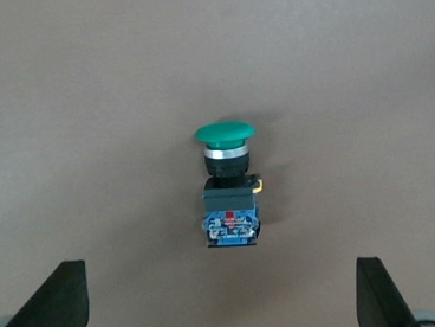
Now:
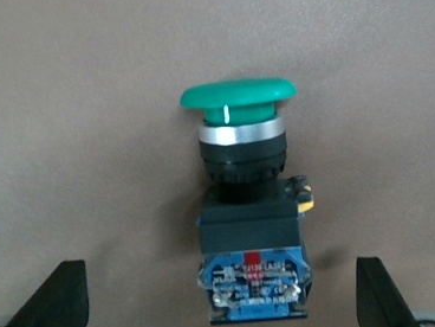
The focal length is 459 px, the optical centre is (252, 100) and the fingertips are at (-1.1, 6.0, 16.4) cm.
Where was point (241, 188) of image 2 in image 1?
[225, 180]
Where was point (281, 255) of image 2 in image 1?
[244, 213]
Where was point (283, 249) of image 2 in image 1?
[245, 210]
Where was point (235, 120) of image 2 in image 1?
[222, 147]
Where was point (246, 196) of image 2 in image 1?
[227, 184]
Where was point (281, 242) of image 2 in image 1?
[244, 207]
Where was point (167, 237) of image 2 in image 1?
[185, 204]
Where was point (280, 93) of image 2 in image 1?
[247, 133]
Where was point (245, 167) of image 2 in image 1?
[226, 170]
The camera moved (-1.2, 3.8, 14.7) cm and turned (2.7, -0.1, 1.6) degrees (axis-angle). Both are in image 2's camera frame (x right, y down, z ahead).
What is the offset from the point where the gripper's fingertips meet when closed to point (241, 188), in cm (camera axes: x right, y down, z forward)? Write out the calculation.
Same point in image 1: (225, 180)
Lens distortion: small
Without the rotation = (225, 180) rotated by (-2.7, 0.1, -1.6) degrees = (228, 203)
Parallax in y = 203 - 188 = 15 px
Pixels from centre = 203 - 100 = 103 px
Depth = (focal length × move down - pixels from centre × move ahead) / parallax = (459 × 3.8 - 103 × 14.7) / 15 = (1744.2 - 1514.1) / 15 = 230.1 / 15 = 15.3 cm
Right of the camera = (x - centre x) × depth / focal length = (241 - 252) × 15.3 / 459 = -0.4 cm
Down from the camera = (y - centre y) × depth / focal length = (188 - 100) × 15.3 / 459 = 2.9 cm
Offset = (right, down, depth) - fingertips = (-0.4, 2.9, 15.3) - (-1.1, 6.0, 16.4) = (0.7, -3.1, -1.1) cm
If I closed now, would that point be between the fingertips? no
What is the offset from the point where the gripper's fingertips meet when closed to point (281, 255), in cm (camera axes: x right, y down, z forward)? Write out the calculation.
Same point in image 1: (244, 213)
Lens distortion: small
Without the rotation = (244, 213) rotated by (-2.7, 0.1, -1.6) degrees = (248, 236)
Parallax in x = 248 - 281 = -33 px
Pixels from centre = 248 - 252 = -4 px
Depth = (focal length × move right - pixels from centre × move ahead) / parallax = (459 × (-1.2) - (-4) × 14.7) / (-33) = (-550.8 - (-58.8)) / (-33) = -492 / (-33) = 14.9 cm
Right of the camera = (x - centre x) × depth / focal length = (281 - 252) × 14.9 / 459 = 0.9 cm
Down from the camera = (y - centre y) × depth / focal length = (255 - 100) × 14.9 / 459 = 5.0 cm
Offset = (right, down, depth) - fingertips = (0.9, 5.0, 14.9) - (-1.1, 6.0, 16.4) = (2.0, -1.0, -1.5) cm
If I closed now, would that point be between the fingertips? maybe
